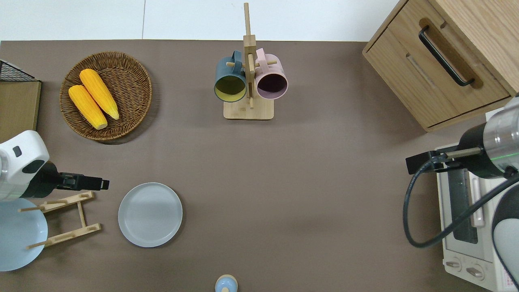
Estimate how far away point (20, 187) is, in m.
0.471
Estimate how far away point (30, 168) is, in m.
0.466
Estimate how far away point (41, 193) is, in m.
0.516
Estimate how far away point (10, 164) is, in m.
0.452
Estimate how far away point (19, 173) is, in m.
0.456
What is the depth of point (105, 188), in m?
0.631
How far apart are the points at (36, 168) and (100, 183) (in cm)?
12.9
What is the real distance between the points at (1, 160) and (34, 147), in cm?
4.7
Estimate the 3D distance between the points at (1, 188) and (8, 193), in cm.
1.8
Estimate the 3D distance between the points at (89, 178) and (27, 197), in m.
0.099
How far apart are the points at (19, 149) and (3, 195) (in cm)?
7.8
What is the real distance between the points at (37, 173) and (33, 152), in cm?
6.1
